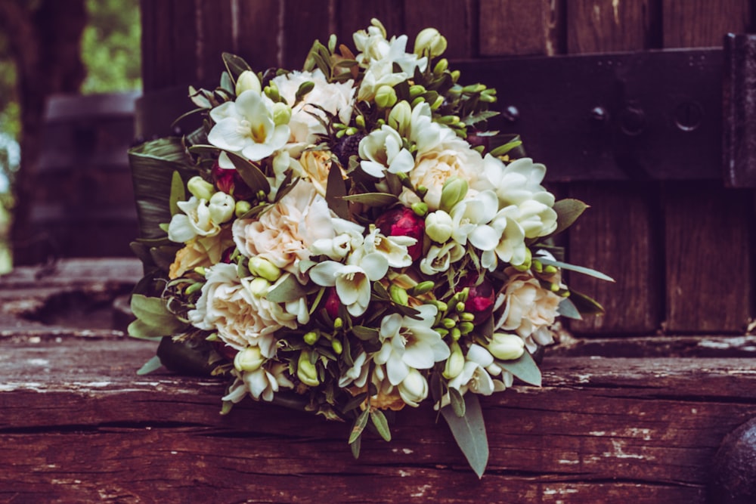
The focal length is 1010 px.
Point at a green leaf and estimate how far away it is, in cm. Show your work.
Position in the image: (157, 180)
Edge pixels: (146, 237), (165, 138)
Apparent size = √((165 - 146)² + (237 - 138)²) = 101 px
Actual size ≈ 6.7 cm
Depth = focal length × actual size / apparent size = 1010 × 6.7 / 101 = 67.0 cm
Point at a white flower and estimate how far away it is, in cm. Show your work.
Position in the image: (234, 311)
Edge pixels: (205, 282), (274, 352)
Apparent size = √((274 - 205)² + (352 - 282)²) = 98 px
Actual size ≈ 5.8 cm
Depth = focal length × actual size / apparent size = 1010 × 5.8 / 98 = 59.8 cm
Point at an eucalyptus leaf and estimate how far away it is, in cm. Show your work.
Position in the image: (469, 433)
Edge pixels: (465, 394), (481, 477)
Apparent size = √((481 - 465)² + (477 - 394)²) = 85 px
Actual size ≈ 5.1 cm
Depth = focal length × actual size / apparent size = 1010 × 5.1 / 85 = 60.6 cm
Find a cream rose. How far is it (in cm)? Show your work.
Position in the image: (286, 228)
Edge pixels: (241, 252), (327, 205)
Apparent size = √((327 - 241)² + (252 - 205)²) = 98 px
Actual size ≈ 5.7 cm
Depth = focal length × actual size / apparent size = 1010 × 5.7 / 98 = 58.7 cm
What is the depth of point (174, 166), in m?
0.665
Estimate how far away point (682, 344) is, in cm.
71.9
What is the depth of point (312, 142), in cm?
62.3
